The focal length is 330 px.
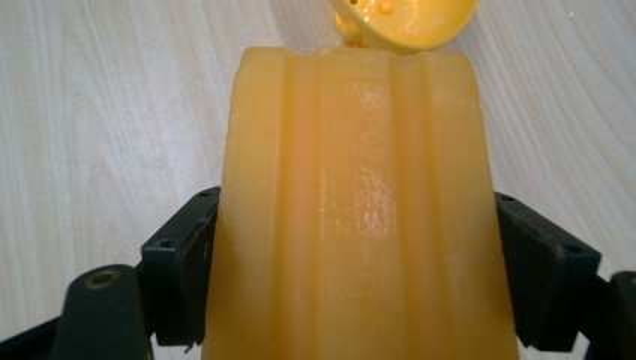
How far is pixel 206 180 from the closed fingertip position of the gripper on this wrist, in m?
0.10

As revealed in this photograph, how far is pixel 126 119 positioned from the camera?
183 millimetres

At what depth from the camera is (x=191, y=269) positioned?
0.216ft

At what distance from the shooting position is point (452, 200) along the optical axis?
77mm

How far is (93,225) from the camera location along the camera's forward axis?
0.17 metres

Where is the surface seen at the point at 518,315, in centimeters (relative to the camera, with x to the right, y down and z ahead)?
(4.5, 3.0, 7.2)

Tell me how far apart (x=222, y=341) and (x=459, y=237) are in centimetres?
5.8

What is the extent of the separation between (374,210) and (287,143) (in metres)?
0.03

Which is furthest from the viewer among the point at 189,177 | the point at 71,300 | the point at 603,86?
the point at 603,86

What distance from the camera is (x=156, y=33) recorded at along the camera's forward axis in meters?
0.19

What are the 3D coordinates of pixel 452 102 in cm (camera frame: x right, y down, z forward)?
(3.5, -2.0, 8.4)

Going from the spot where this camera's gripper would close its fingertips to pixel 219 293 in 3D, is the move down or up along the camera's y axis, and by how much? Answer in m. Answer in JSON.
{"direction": "down", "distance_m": 0.019}

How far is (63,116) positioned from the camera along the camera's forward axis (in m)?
0.18

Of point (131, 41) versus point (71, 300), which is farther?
point (131, 41)

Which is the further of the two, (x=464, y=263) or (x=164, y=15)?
(x=164, y=15)

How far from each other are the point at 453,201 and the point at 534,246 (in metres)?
0.02

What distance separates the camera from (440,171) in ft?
0.26

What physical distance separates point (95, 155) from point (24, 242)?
0.181 feet

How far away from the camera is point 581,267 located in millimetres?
61

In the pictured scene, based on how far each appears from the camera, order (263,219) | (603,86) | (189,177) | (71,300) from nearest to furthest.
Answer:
(71,300) → (263,219) → (189,177) → (603,86)

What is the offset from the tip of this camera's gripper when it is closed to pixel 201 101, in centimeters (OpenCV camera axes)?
(-7.5, -5.2, 7.4)

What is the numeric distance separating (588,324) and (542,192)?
145mm

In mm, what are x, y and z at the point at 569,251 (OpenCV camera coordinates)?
(48, 14, 62)

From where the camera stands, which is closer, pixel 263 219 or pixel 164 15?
pixel 263 219

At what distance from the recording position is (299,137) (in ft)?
0.27

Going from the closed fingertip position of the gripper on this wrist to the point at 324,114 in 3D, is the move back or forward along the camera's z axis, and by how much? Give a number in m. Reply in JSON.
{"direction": "back", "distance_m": 0.030}
